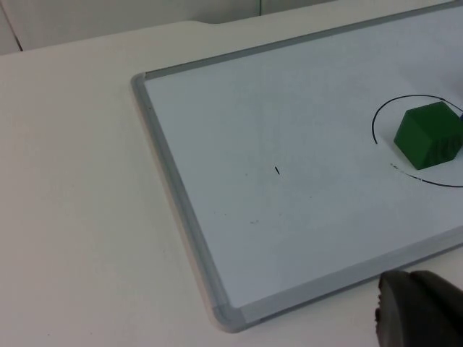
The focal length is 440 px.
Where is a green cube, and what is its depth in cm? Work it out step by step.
Location: (430, 133)
Opposite edges: (421, 107), (438, 164)
Span in pixels = sqrt((438 - 421)**2 + (164 - 107)**2) = 59 px
True span ~ 6.6 cm
Depth = focal length * true span / span in pixels = 440 * 6.6 / 59 = 49.2 cm
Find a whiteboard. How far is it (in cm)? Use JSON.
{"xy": [298, 209], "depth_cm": 47.1}
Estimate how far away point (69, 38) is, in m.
0.696
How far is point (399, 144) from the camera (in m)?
0.518
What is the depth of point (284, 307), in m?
0.400
